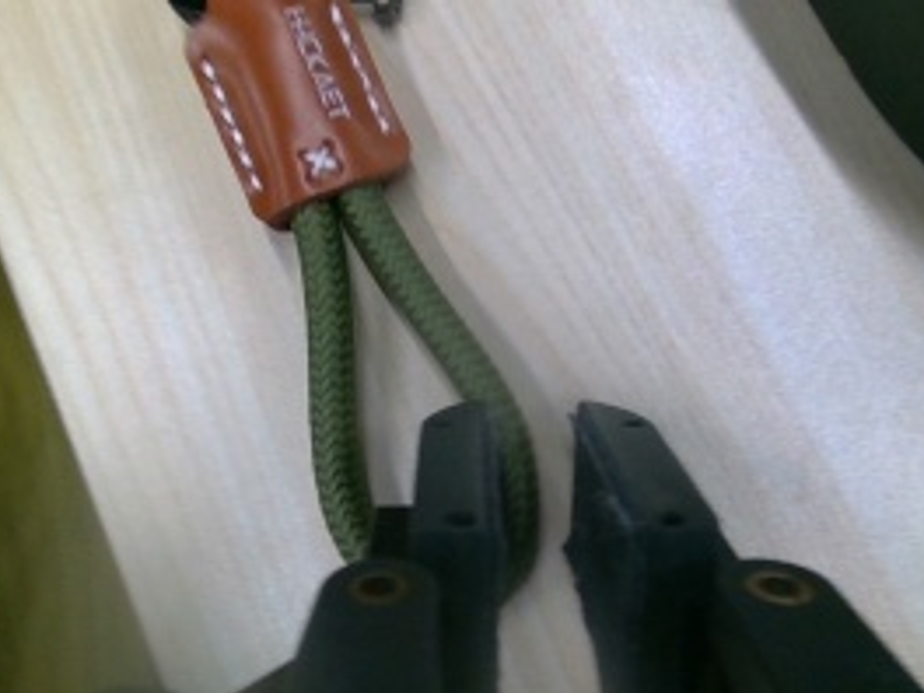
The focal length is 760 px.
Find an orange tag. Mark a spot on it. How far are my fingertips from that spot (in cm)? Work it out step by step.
Where the fingertips would meet: at (524, 463), depth ≈ 11.2 cm
Orange tag: at (309, 124), depth ≈ 11.4 cm
Forward = object depth - fingertip depth = 11.4 - 11.2 = 0.2 cm
Right of the fingertips ≈ -3.2 cm
Down from the fingertips ≈ -5.1 cm
Total distance = sqrt(forward^2 + right^2 + down^2) = sqrt(0.2^2 + (-3.2)^2 + (-5.1)^2) = 6.0 cm
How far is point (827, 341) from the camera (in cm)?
10.7
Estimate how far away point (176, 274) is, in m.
0.125
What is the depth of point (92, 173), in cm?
13.0
